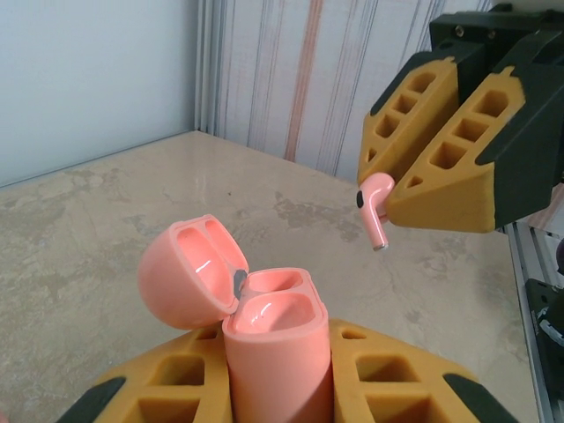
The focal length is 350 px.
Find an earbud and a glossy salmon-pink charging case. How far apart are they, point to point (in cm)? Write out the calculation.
Earbud: pixel (376, 187), depth ≈ 13.6 cm
Glossy salmon-pink charging case: pixel (273, 385), depth ≈ 6.0 cm
Offset in the image plane ≈ 5.6 cm
Depth offset = 13.6 - 6.0 = 7.6 cm
Straight-line distance = √(offset in the image plane² + depth offset²) = √(5.6² + 7.6²) = 9.4 cm
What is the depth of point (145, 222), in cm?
48.4
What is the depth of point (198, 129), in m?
0.916
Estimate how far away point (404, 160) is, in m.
0.150
